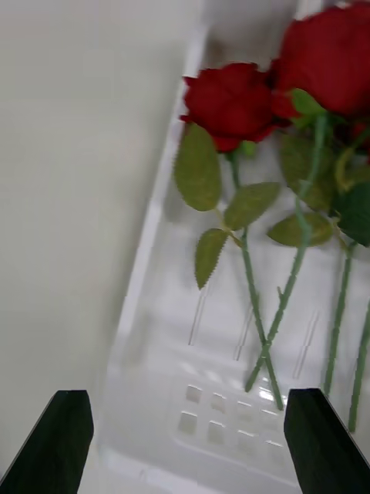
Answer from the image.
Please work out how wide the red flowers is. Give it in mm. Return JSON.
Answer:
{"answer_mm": 64}
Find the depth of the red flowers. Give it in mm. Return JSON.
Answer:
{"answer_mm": 218}
